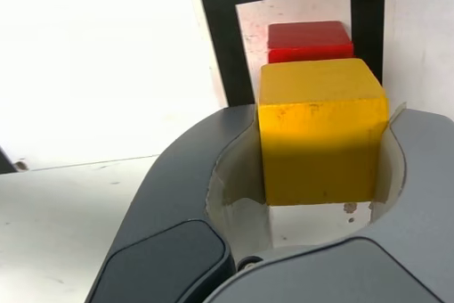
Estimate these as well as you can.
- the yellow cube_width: 3.7 centimetres.
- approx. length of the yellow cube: 5.2 centimetres.
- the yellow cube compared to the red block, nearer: The yellow cube.
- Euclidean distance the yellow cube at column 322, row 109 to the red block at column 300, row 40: 7.5 centimetres.
